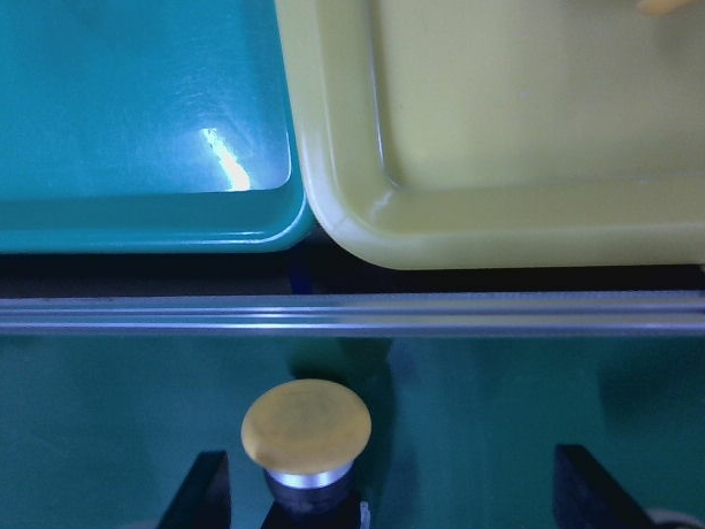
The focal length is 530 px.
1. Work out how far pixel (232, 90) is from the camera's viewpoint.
8.7 inches
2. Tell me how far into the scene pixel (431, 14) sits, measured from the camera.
7.6 inches
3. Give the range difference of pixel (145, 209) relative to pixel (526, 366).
3.3 inches
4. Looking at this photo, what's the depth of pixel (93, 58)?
9.1 inches
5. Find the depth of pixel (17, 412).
8.7 inches
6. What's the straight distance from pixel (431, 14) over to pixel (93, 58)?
5.8 inches
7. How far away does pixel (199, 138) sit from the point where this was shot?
9.2 inches
